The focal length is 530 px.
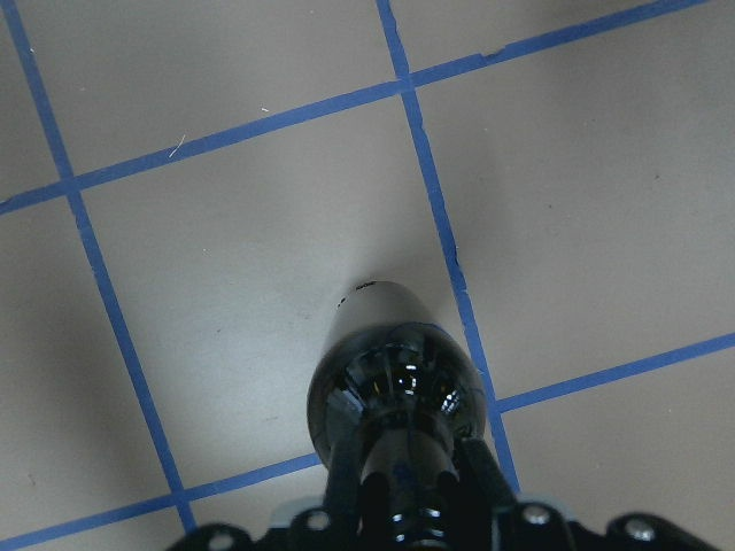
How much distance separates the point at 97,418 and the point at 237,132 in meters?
0.231

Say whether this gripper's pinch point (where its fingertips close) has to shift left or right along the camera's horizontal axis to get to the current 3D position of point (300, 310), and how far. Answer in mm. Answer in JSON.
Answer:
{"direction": "left", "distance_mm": 64}

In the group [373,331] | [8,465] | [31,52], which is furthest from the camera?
[8,465]

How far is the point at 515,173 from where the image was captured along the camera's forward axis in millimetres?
368

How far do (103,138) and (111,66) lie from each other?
1.91 inches

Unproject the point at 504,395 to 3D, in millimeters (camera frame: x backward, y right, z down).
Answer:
(-388, 95, 90)

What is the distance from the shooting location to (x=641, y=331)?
38.3cm

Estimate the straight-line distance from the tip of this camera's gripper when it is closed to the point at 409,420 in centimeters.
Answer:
2.4

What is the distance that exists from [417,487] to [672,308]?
1.039 feet

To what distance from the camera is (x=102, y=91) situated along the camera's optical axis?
358 mm

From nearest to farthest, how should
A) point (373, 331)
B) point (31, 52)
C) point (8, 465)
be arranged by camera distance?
point (373, 331) < point (31, 52) < point (8, 465)

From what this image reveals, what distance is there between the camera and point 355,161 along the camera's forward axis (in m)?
0.366

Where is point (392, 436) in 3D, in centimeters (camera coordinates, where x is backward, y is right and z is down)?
(-17.0, 0.6, 5.3)

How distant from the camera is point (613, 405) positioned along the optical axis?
15.34 inches

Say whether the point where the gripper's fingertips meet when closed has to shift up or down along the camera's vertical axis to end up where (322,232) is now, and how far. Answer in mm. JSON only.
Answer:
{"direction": "up", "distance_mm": 88}

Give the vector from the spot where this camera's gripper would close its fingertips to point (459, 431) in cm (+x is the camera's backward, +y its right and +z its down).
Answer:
(-4.4, 2.2, 0.1)

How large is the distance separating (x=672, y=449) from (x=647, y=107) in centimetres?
25.0

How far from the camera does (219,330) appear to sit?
14.95 inches

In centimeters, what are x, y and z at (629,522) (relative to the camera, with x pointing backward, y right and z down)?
(-10.8, 5.2, 5.1)

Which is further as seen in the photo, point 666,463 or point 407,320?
point 666,463

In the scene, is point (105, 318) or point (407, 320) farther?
point (105, 318)

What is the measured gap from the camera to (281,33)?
0.355 metres

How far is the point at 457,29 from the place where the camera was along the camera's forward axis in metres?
0.355

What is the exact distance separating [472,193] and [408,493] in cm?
26.5

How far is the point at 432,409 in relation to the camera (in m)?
0.197

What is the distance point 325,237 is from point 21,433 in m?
0.268
